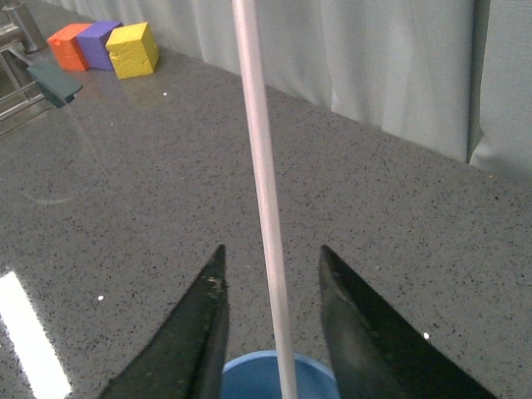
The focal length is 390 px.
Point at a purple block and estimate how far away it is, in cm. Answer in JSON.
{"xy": [91, 39], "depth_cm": 62.3}
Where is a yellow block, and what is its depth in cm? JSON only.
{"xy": [131, 45], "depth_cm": 59.3}
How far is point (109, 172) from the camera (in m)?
0.460
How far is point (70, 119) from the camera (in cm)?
57.9
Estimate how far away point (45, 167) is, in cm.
49.8
